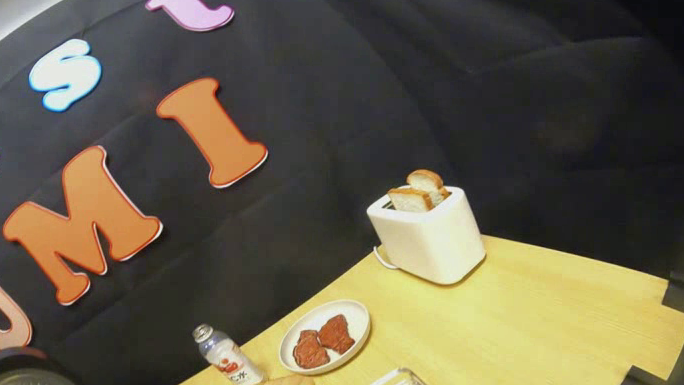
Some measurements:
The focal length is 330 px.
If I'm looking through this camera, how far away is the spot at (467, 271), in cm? 56.2
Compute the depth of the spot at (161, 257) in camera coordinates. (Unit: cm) 63.6
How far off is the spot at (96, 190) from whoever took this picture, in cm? 56.8
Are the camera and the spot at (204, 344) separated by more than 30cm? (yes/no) yes
